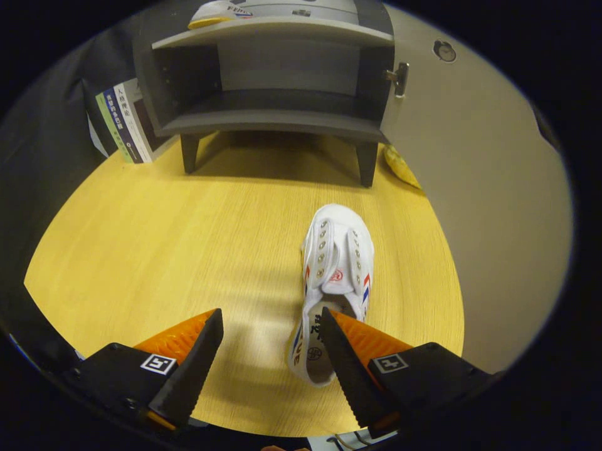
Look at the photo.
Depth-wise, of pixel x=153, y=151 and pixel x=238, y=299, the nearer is pixel x=238, y=299.
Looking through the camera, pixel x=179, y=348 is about 3 in away.
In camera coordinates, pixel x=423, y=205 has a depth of 13 in.
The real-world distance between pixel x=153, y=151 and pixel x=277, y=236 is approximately 15 in.
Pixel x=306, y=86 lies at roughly 15 in from the camera.
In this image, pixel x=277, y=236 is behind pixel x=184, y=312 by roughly 3 in.
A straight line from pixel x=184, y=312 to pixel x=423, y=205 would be 16 in long.
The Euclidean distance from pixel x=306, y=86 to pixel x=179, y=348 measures 21 in.
